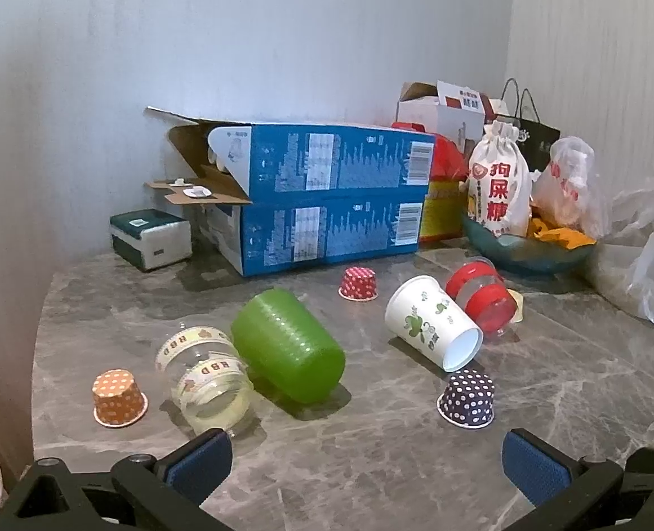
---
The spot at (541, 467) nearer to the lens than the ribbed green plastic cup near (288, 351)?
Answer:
Yes.
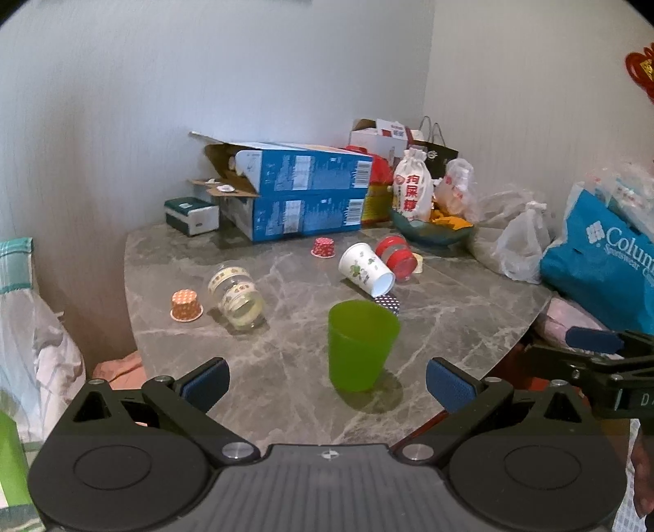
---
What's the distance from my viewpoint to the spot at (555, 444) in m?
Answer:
0.049 m.
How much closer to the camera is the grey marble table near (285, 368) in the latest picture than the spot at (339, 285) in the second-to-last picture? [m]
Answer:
0.212 m.
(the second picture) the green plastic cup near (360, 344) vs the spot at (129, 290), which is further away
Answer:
The spot at (129, 290).
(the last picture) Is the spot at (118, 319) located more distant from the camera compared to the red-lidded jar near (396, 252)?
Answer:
Yes.
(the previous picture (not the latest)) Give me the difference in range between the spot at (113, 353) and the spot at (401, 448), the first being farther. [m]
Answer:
0.099 m.
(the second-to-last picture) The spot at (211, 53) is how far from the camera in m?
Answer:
0.658 m.
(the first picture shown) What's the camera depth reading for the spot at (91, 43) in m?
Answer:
0.536 m.
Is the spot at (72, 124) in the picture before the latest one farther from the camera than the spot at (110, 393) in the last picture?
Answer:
Yes.
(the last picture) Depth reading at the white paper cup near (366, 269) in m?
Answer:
0.488 m.
